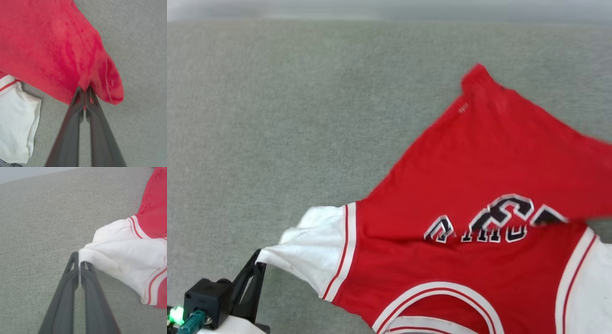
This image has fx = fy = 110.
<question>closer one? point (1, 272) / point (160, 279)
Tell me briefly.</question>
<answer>point (160, 279)</answer>
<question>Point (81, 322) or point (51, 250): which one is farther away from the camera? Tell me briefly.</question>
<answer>Farther: point (51, 250)</answer>
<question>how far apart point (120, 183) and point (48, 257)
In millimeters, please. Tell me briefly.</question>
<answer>I'd say 236 mm.</answer>
